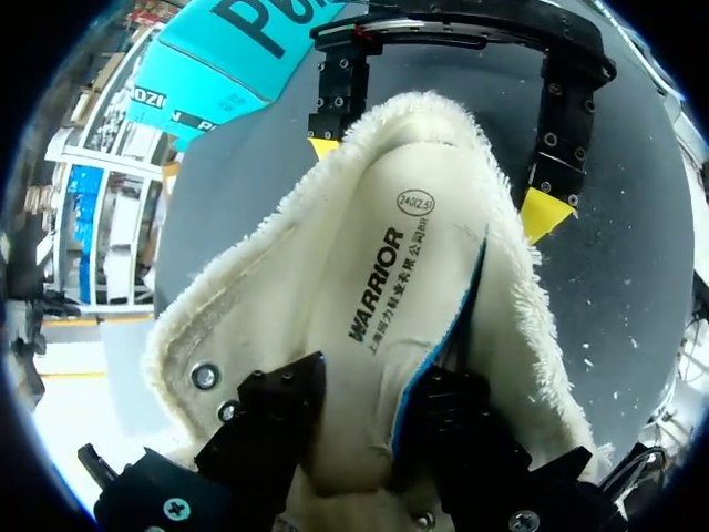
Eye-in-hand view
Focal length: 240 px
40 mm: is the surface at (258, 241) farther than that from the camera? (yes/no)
Yes.
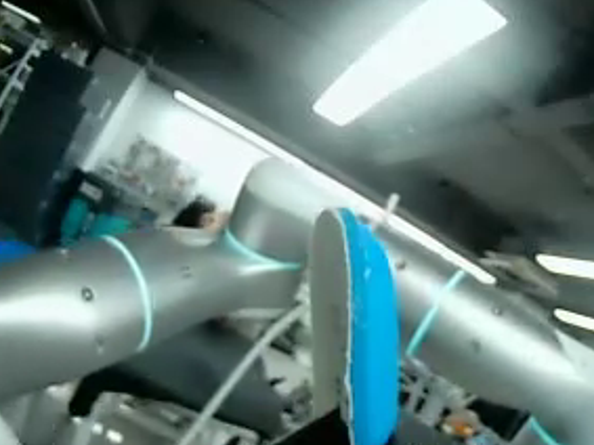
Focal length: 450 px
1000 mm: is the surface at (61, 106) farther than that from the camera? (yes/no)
Yes.
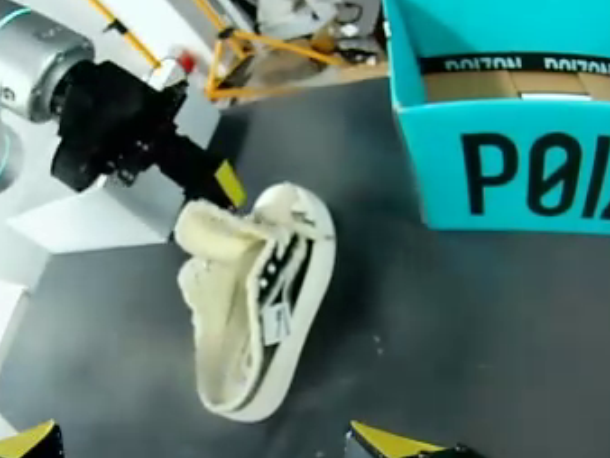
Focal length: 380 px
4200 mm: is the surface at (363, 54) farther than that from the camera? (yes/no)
No.
